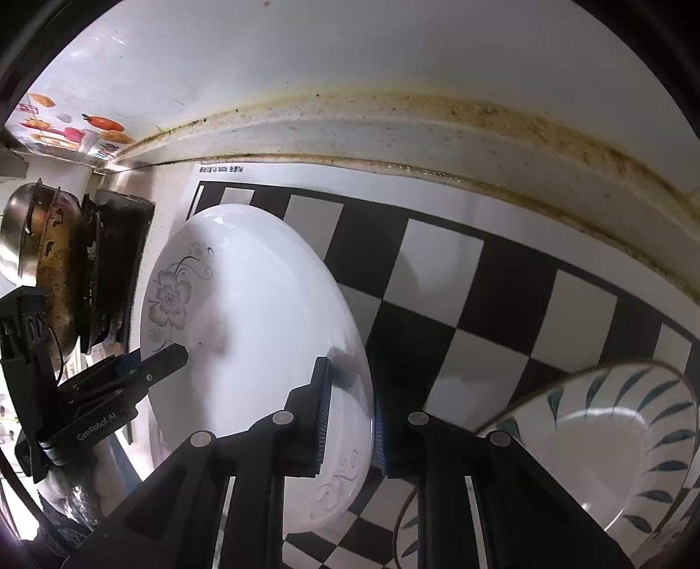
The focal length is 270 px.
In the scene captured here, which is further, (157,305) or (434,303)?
(157,305)

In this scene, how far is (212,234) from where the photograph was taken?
15.2 cm

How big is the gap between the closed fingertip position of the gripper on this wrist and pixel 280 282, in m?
0.06

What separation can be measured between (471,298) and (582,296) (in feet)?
0.19

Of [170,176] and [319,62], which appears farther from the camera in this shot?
[170,176]

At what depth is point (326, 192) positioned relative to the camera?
15.3cm

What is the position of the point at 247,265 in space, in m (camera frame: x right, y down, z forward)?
(-0.060, -0.017, 0.152)

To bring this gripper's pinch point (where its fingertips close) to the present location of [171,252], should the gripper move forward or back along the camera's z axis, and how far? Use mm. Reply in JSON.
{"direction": "forward", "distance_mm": 33}

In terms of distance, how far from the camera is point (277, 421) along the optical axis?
0.07m

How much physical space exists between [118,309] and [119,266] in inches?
2.43

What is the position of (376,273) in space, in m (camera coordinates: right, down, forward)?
(0.014, -0.011, 0.138)

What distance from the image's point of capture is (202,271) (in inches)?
6.62

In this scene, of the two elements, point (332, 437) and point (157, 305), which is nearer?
point (332, 437)

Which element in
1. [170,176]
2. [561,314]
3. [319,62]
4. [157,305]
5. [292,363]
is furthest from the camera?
[170,176]

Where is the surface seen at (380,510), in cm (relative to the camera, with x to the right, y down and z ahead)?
(1.9, 13.0, 12.7)

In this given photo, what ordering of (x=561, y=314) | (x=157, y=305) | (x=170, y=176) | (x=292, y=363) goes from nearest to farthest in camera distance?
1. (x=561, y=314)
2. (x=292, y=363)
3. (x=157, y=305)
4. (x=170, y=176)

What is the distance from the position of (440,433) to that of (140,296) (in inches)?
14.46

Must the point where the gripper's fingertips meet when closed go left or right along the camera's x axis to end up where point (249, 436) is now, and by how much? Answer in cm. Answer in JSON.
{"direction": "left", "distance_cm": 3.0}

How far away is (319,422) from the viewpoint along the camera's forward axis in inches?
2.98

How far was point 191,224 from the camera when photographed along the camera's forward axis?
15.2 cm

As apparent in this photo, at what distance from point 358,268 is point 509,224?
80 millimetres

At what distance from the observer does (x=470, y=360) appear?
116 millimetres

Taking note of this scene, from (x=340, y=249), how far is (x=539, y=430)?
140mm

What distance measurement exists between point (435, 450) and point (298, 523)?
4.32 inches

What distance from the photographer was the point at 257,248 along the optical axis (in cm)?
14.2

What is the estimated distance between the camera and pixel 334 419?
0.383ft

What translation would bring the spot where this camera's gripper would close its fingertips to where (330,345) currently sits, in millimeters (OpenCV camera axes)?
(-9, -15, -17)
